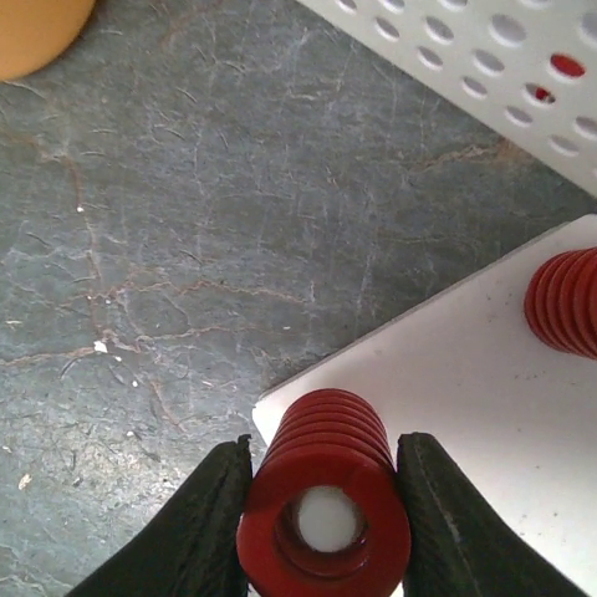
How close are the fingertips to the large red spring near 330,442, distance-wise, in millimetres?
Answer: 6 mm
